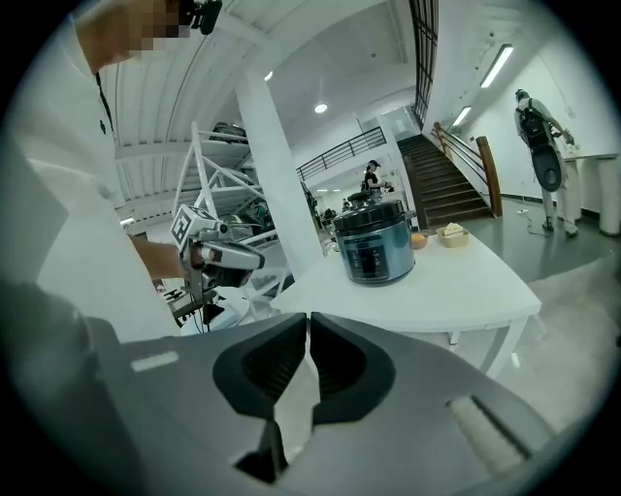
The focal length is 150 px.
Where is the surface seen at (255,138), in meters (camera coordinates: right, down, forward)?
(-0.473, -0.892, 1.038)

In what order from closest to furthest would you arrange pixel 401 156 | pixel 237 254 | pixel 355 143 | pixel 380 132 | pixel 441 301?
pixel 237 254 → pixel 441 301 → pixel 401 156 → pixel 380 132 → pixel 355 143

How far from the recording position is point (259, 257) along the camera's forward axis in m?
0.229

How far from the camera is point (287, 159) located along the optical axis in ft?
3.769

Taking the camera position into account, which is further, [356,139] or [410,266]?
[356,139]

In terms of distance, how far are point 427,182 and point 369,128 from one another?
4530 mm

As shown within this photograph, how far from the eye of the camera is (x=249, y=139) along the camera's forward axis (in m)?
1.057

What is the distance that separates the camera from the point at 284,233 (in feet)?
3.870

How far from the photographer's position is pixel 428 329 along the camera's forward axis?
0.802 feet

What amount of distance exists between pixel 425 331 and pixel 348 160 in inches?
286.47

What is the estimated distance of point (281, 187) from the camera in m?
1.113

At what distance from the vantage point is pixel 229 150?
1.099 metres

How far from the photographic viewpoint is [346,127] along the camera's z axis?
18.545 feet

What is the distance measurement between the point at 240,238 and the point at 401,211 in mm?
1055

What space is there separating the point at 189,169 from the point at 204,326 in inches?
53.28

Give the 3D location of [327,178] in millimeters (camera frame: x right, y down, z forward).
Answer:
(779, -3237, 6935)

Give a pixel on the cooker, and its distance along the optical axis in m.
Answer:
[375,250], 0.375 m

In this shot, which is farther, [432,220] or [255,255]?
[432,220]
